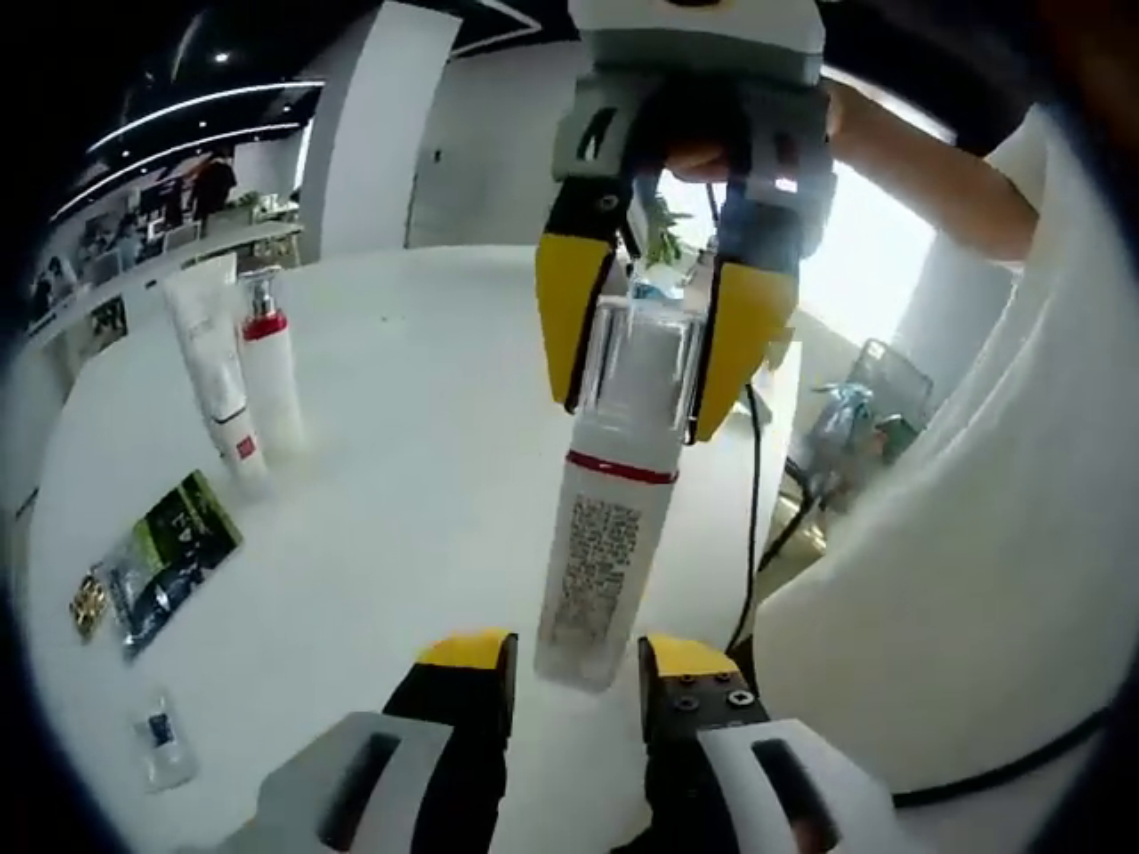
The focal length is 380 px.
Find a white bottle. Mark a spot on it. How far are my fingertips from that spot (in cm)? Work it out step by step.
Where the fingertips would meet: pixel (574, 608), depth ≈ 12.4 cm
White bottle: pixel (630, 426), depth ≈ 8.8 cm
Forward = object depth - fingertip depth = 8.8 - 12.4 = -3.6 cm
Right of the fingertips ≈ 1.4 cm
Down from the fingertips ≈ -5.9 cm
Total distance = √(forward² + right² + down²) = √((-3.6)² + 1.4² + (-5.9)²) = 7.1 cm
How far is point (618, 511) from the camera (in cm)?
9.2
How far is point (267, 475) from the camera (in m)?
0.239
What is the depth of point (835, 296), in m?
1.695
